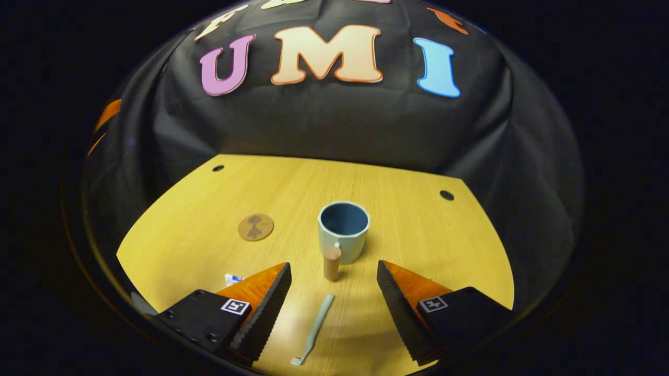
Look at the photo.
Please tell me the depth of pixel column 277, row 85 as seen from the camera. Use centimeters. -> 44.1 centimeters
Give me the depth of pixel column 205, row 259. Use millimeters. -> 238 millimeters
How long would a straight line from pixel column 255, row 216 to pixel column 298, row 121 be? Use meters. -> 0.393 meters
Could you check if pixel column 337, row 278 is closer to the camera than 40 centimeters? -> yes
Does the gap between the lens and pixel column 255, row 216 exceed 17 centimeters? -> yes
